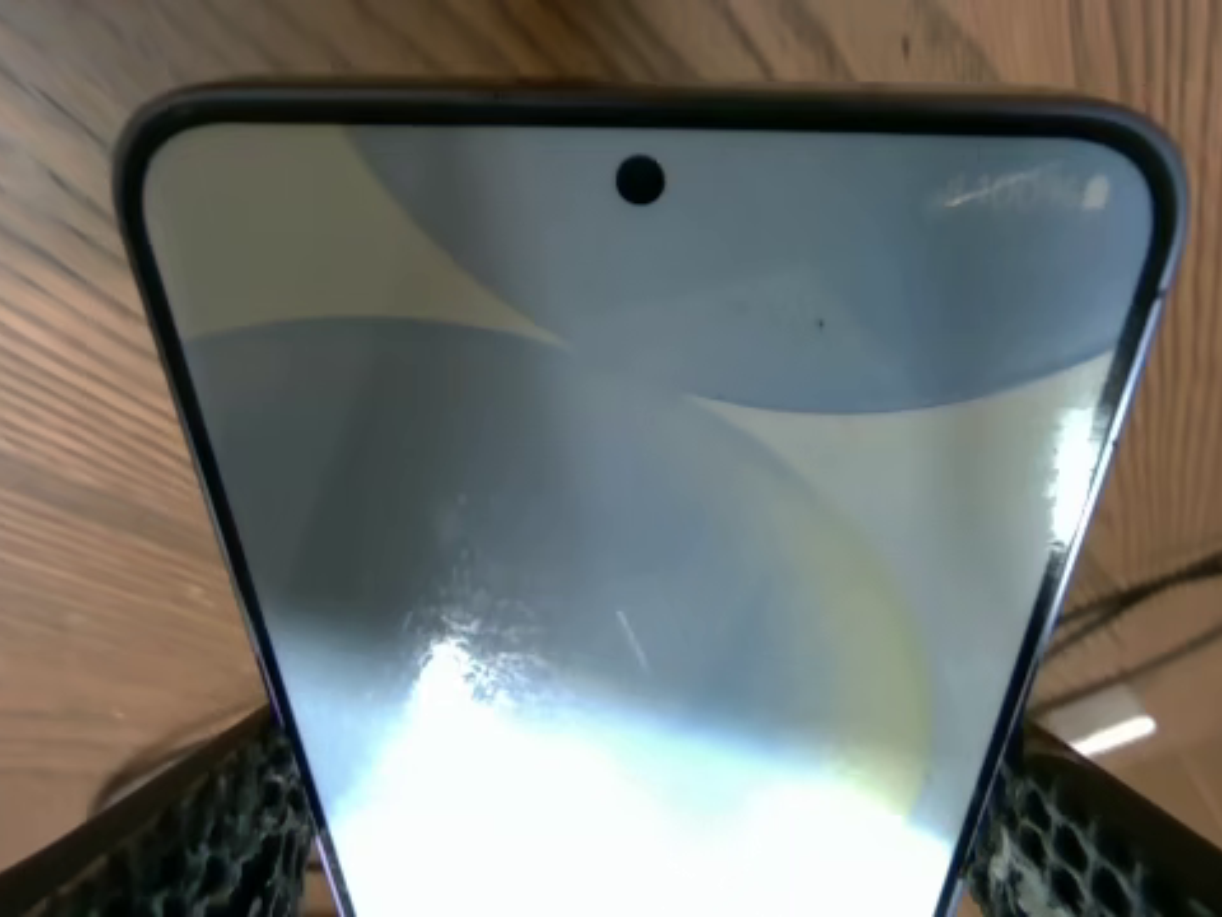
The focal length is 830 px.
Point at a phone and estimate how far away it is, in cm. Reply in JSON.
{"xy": [653, 365], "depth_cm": 6.5}
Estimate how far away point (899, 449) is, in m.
0.07
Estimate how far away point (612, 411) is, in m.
0.07
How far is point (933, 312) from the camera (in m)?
0.06
